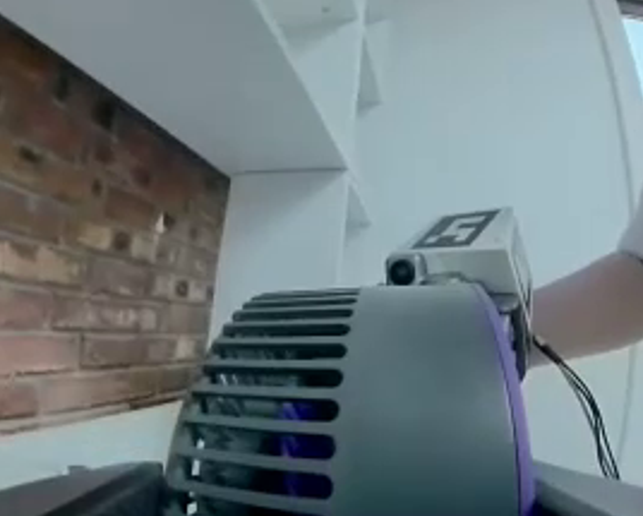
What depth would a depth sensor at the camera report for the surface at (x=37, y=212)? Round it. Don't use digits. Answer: Forty-one centimetres
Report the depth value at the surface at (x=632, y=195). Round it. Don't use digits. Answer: Eighty-nine centimetres
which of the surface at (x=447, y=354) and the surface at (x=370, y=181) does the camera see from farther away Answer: The surface at (x=370, y=181)
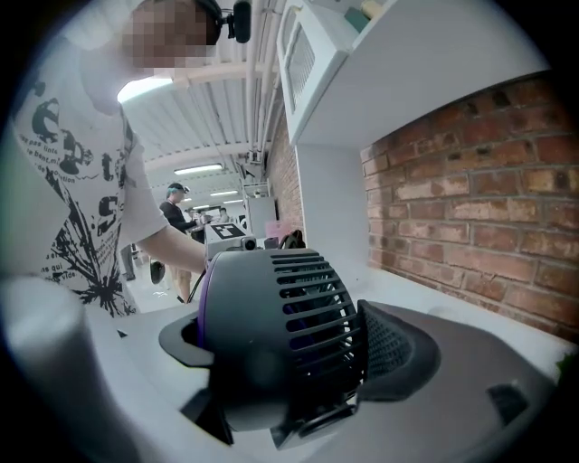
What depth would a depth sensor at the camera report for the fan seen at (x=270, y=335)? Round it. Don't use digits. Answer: Six centimetres
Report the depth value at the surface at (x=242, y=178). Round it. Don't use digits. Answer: Three hundred seventy-six centimetres
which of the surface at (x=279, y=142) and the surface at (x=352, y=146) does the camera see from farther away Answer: The surface at (x=279, y=142)
